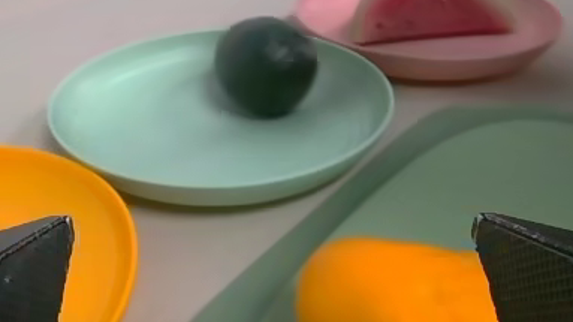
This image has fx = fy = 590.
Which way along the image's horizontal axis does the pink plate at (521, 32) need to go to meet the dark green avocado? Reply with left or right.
left
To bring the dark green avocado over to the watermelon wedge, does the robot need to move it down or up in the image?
up
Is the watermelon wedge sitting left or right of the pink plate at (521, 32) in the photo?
left
